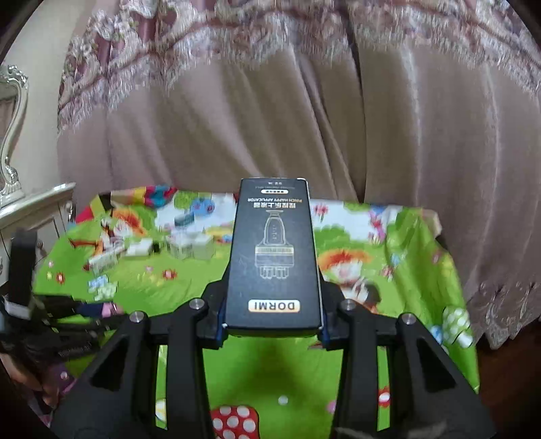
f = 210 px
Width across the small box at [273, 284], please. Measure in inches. Probably around 1.5 in.
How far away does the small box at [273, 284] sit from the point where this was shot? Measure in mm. Looks like 80 mm.
